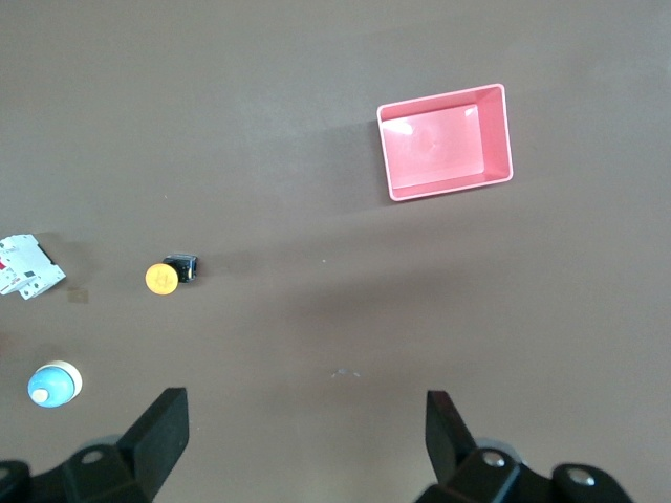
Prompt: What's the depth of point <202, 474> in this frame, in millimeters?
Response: 633 mm

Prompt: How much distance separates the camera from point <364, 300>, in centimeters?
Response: 57.2 cm

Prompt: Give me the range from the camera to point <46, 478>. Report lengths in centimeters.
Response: 10.1 cm

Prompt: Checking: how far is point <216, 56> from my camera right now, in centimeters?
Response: 50.8 cm

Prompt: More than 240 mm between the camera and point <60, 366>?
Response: yes

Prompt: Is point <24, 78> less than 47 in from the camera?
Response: yes

